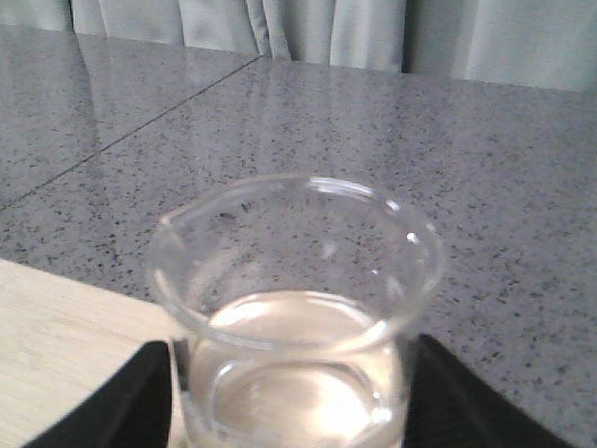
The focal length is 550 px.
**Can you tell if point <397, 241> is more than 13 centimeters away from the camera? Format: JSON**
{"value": true}

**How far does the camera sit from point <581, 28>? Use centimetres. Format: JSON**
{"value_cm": 38.5}

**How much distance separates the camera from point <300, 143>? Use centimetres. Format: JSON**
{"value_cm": 31.7}

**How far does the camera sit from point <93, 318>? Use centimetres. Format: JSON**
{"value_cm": 16.2}

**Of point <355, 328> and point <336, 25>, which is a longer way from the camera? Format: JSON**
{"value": "point <336, 25>"}

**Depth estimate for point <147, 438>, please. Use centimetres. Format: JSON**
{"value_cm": 9.3}

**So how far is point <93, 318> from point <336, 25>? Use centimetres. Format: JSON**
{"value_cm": 35.3}

